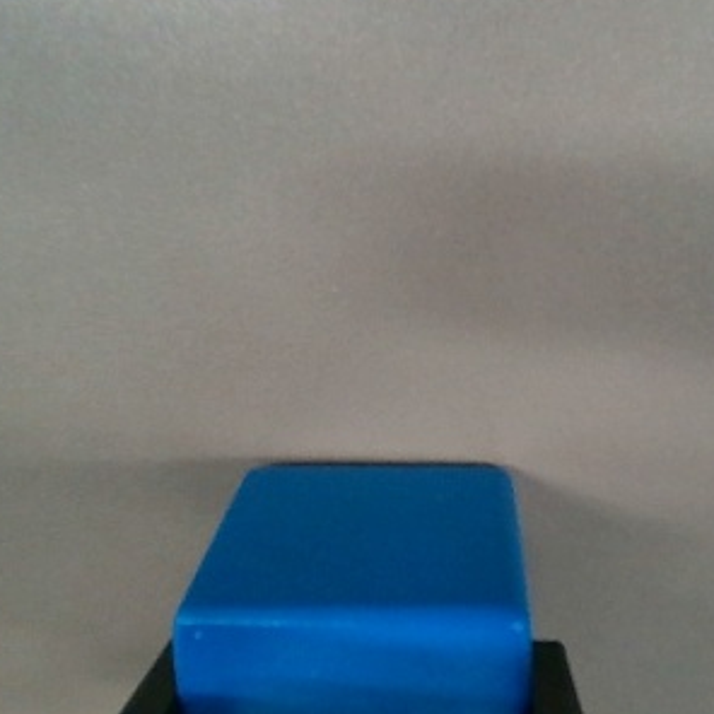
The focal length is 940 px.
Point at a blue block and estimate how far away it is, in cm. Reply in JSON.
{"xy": [355, 638], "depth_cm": 13.1}
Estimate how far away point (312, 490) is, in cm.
16.9
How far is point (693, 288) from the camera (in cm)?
16.5
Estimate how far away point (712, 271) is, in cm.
16.4
